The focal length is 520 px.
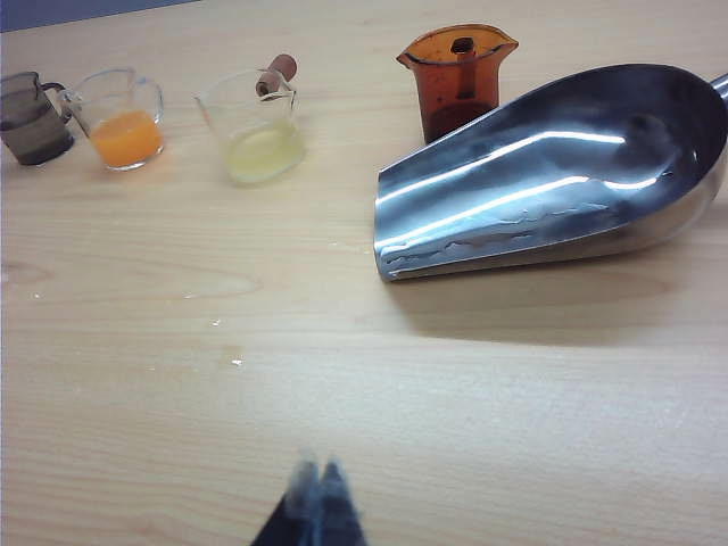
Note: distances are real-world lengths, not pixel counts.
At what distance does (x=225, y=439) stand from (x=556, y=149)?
21.3cm

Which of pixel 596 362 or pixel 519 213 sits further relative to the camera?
pixel 519 213

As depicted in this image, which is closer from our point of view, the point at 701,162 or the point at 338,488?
the point at 338,488

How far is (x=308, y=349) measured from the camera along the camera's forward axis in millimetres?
243

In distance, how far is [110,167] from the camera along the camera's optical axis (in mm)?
412

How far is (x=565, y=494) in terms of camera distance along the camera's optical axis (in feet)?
0.57

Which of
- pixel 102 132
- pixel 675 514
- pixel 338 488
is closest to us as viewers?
pixel 675 514

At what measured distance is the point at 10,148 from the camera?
446 mm

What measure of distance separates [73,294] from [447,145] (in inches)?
9.28

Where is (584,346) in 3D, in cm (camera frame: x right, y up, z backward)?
(8.8, -3.1, -21.5)

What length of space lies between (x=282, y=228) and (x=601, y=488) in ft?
0.71

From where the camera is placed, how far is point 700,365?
0.652ft

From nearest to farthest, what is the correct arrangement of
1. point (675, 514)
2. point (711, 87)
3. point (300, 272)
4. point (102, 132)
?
point (675, 514) → point (711, 87) → point (300, 272) → point (102, 132)

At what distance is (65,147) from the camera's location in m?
0.46

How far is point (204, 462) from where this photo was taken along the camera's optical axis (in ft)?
0.69

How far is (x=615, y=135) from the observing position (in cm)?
26.0

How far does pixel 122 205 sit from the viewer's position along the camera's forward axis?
373 mm

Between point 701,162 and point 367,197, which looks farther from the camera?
point 367,197

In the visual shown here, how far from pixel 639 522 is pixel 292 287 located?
183 millimetres

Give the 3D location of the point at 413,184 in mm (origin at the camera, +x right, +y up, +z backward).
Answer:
(24, 48, -289)

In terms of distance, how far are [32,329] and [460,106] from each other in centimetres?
27.8

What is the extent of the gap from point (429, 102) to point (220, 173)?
16.2cm

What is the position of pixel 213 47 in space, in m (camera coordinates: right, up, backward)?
(-0.180, 0.257, -0.596)
